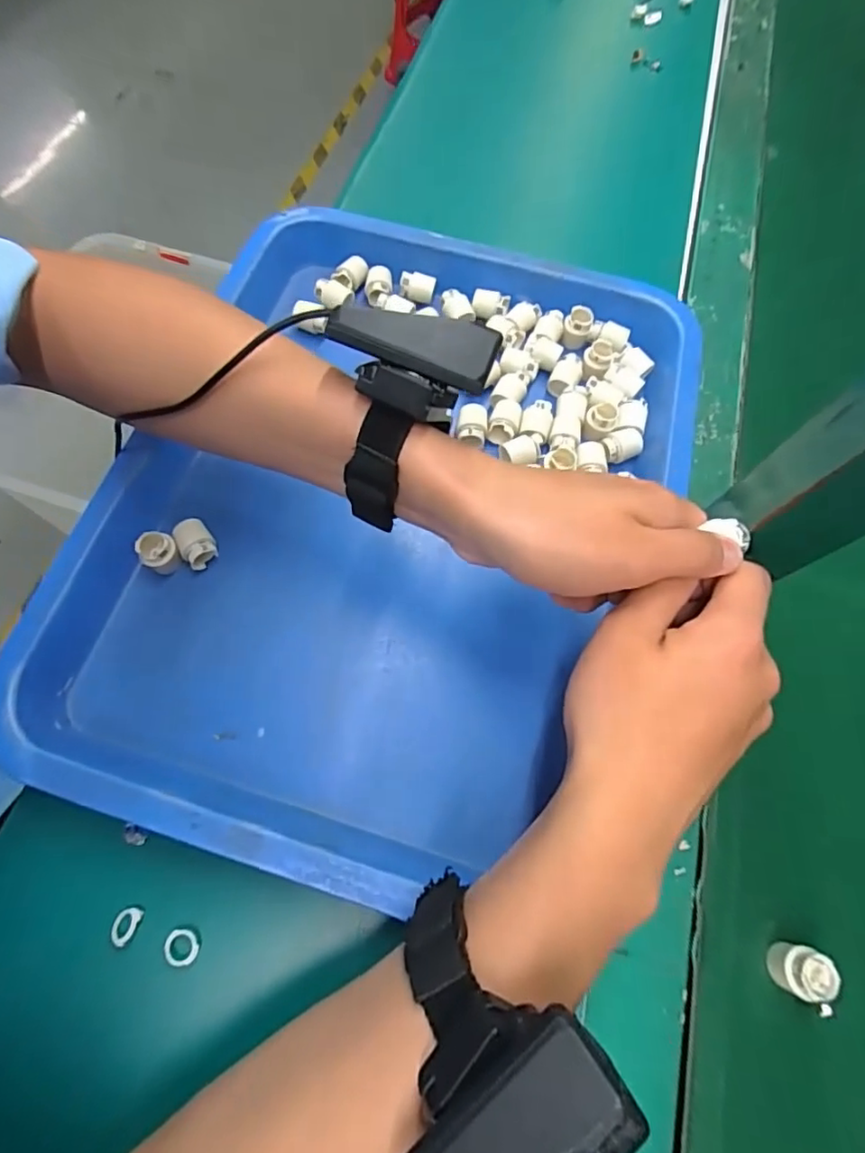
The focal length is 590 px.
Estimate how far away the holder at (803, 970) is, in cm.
28.1
